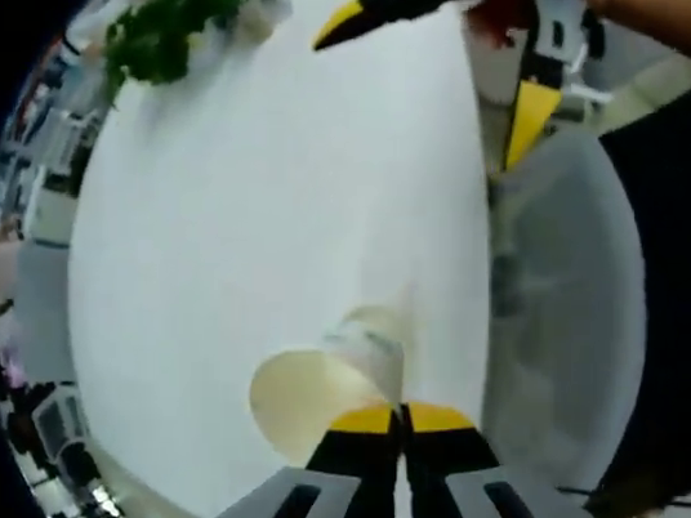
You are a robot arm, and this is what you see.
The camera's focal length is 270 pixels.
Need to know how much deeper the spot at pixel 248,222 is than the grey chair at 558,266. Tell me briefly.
Something like 14.3 cm.
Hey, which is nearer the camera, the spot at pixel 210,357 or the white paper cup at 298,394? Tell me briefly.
the white paper cup at 298,394
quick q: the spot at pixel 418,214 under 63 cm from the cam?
yes
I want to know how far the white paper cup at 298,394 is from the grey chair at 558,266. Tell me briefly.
Best guess: 29.6 cm.
